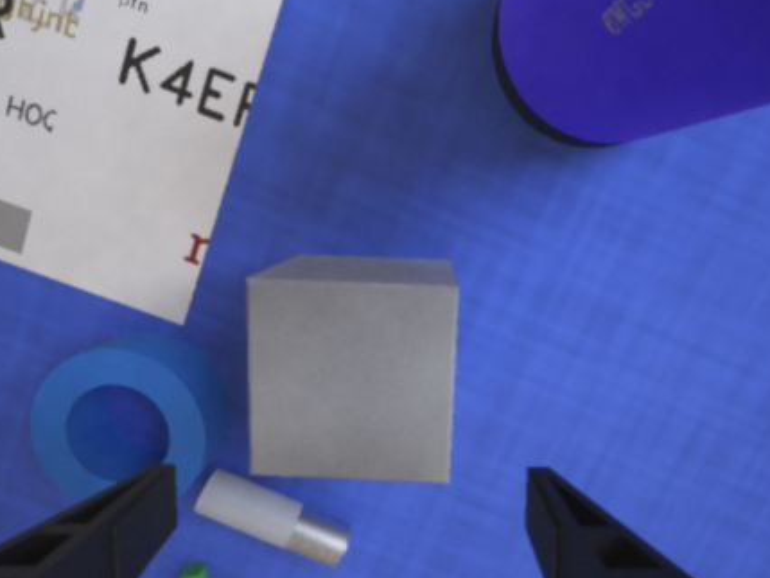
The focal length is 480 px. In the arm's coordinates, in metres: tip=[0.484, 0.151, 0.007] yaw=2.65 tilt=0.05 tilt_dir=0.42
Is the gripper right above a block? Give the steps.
Block: pixel (352, 368)
Going straight down, the gripper lands at: (371, 420)
Gap right in the image ≈ -0.004 m
Gap up in the image ≈ 0.012 m
Image right, in the arm's axes = (cos(yaw), sin(yaw)) = (cos(2.65), sin(2.65)) = (-0.882, 0.472)
Image up, in the arm's axes = (-sin(yaw), cos(yaw)) = (-0.472, -0.882)
Move = gap right × image right + gap up × image up = -0.004 × (-0.882, 0.472) + 0.012 × (-0.472, -0.882) = (-0.002, -0.012) m
Target = tip + move = (0.484, 0.151) + (-0.002, -0.012) = (0.482, 0.139) m
Distance to move = √((-0.002)² + (-0.012)²) = 0.012 m
Lined up (within 0.02 m)? 0.012 < 0.02, so yes
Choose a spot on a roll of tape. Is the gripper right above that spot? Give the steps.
Roll of tape: pixel (90, 433)
Going straight down, the gripper lands at: (371, 420)
Gap right in the image ≈ -0.096 m
Gap up in the image ≈ -0.026 m
Image right, in the arm's axes = (cos(yaw), sin(yaw)) = (cos(2.65), sin(2.65)) = (-0.882, 0.472)
Image up, in the arm's axes = (-sin(yaw), cos(yaw)) = (-0.472, -0.882)
Move = gap right × image right + gap up × image up = -0.096 × (-0.882, 0.472) + (-0.026) × (-0.472, -0.882) = (0.097, -0.022) m
Target = tip + move = (0.484, 0.151) + (0.097, -0.022) = (0.581, 0.129) m
Distance to move = √(0.097² + (-0.022)²) = 0.099 m
Lined up (within 0.02 m)? 0.099 ≥ 0.02, so no
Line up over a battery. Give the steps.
Battery: pixel (273, 517)
Going straight down, the gripper lands at: (371, 420)
Gap right in the image ≈ -0.036 m
Gap up in the image ≈ -0.052 m
Image right, in the arm's axes = (cos(yaw), sin(yaw)) = (cos(2.65), sin(2.65)) = (-0.882, 0.472)
Image up, in the arm's axes = (-sin(yaw), cos(yaw)) = (-0.472, -0.882)
Move = gap right × image right + gap up × image up = -0.036 × (-0.882, 0.472) + (-0.052) × (-0.472, -0.882) = (0.056, 0.029) m
Target = tip + move = (0.484, 0.151) + (0.056, 0.029) = (0.540, 0.180) m
Distance to move = √(0.056² + 0.029²) = 0.063 m
Already lined up (within 0.02 m)? 0.063 ≥ 0.02, so no
